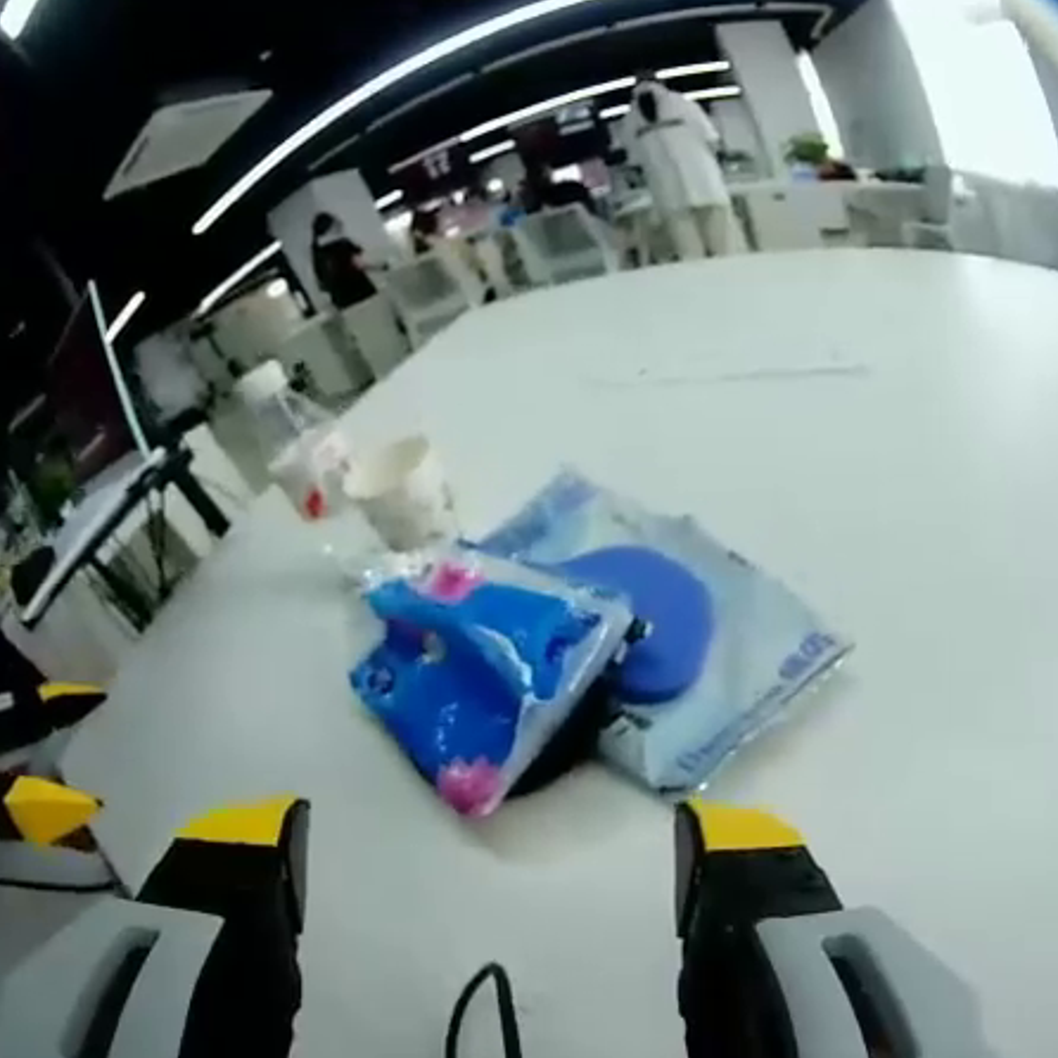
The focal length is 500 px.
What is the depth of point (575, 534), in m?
0.305
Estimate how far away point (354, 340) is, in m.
3.235
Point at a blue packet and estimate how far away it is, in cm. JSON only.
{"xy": [769, 651], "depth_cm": 19.5}
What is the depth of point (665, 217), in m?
2.057
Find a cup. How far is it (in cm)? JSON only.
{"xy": [399, 489], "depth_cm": 29.8}
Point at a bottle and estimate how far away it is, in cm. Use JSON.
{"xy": [304, 449], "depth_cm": 31.5}
